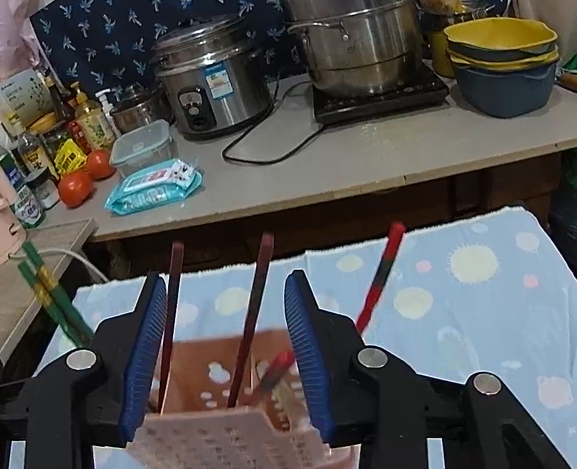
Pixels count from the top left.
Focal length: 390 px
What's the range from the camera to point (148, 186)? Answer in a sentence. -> I'd say 69.7 centimetres.
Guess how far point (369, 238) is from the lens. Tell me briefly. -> Maybe 78.3 centimetres.
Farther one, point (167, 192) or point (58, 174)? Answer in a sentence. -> That would be point (58, 174).
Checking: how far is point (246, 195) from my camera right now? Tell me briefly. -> Depth: 65.8 centimetres.
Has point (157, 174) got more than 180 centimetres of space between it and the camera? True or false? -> False
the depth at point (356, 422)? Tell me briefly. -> About 7.0 centimetres from the camera.
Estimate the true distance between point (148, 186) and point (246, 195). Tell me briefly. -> About 19.4 centimetres, straight-line.
